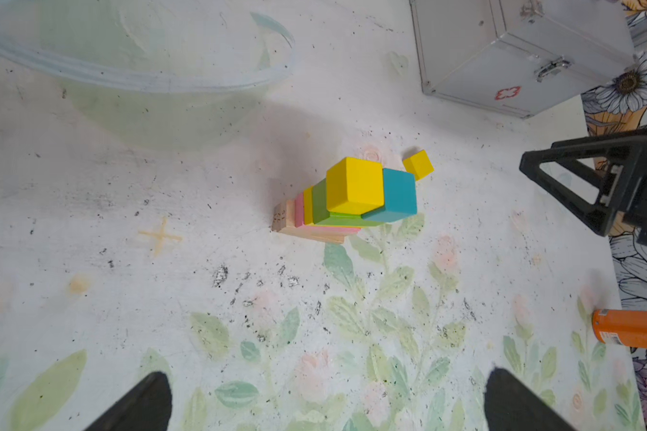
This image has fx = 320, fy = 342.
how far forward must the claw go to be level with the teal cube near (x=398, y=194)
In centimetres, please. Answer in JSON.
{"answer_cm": 15.0}

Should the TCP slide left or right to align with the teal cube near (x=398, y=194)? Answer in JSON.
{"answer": "right"}

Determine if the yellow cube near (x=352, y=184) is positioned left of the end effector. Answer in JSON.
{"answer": false}

